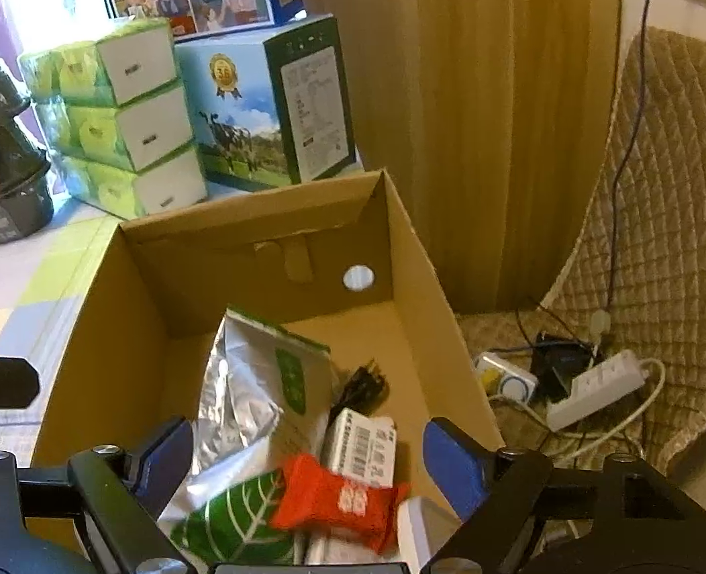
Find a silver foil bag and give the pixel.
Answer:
[243, 392]

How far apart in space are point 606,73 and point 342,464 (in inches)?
29.85

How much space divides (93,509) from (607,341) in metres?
0.79

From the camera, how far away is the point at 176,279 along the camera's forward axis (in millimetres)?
391

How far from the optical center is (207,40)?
1.705 ft

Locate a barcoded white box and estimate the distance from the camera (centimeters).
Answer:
(367, 446), 29.4 centimeters

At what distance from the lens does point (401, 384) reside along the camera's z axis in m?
0.37

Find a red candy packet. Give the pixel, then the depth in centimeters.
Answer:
(343, 503), 22.5 centimeters

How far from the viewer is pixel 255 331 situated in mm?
326

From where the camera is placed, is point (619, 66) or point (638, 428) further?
point (619, 66)

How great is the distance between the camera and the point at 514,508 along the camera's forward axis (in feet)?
0.24

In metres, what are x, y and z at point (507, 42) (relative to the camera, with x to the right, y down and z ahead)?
(0.235, -0.362, 0.661)

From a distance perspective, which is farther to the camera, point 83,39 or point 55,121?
point 55,121

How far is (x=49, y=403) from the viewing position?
8.73 inches

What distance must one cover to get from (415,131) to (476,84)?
0.398ft

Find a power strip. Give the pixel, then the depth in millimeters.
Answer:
(598, 385), 617 millimeters

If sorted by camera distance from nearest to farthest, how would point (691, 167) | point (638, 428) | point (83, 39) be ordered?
point (83, 39), point (691, 167), point (638, 428)

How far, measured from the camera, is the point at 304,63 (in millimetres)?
515

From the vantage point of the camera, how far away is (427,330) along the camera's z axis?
313 millimetres

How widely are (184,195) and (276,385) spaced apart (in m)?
0.38

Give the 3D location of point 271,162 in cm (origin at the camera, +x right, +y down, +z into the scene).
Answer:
(-9.2, -14.4, 56.4)

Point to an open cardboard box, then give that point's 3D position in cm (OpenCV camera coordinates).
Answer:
[88,345], at (-16.3, 3.5, 27.9)
